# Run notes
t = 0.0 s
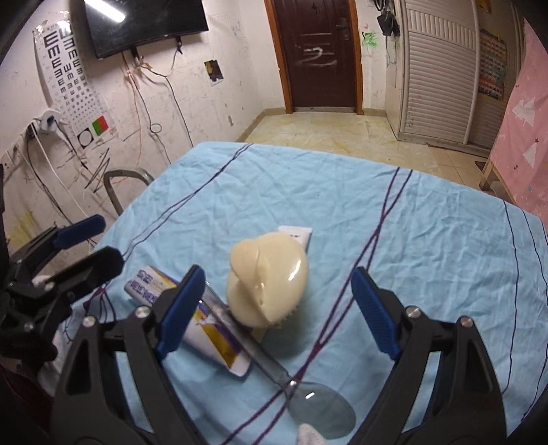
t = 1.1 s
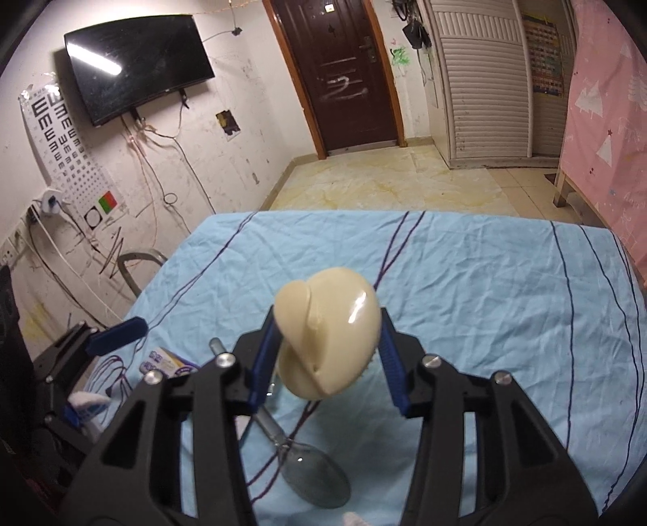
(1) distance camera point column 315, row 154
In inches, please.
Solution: 96.9 in
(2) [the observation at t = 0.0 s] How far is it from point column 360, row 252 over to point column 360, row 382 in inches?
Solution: 3.9 in
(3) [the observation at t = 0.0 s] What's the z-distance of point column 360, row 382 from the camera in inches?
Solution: 3.6 in
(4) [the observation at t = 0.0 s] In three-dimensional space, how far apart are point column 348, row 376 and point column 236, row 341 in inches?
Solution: 2.9 in
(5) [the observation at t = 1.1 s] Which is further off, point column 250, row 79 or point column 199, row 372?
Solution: point column 250, row 79
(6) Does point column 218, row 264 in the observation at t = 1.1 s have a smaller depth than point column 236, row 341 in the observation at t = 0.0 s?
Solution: no
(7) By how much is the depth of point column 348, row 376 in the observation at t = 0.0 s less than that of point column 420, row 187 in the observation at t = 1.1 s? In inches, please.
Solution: 60.1 in
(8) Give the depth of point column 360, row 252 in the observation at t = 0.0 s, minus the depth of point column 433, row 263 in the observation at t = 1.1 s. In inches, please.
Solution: -1.5 in
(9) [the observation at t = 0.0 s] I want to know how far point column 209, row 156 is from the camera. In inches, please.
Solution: 11.7 in
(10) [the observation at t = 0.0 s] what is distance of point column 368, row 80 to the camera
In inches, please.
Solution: 69.8 in
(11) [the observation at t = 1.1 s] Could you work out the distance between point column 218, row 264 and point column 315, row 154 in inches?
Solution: 95.7 in
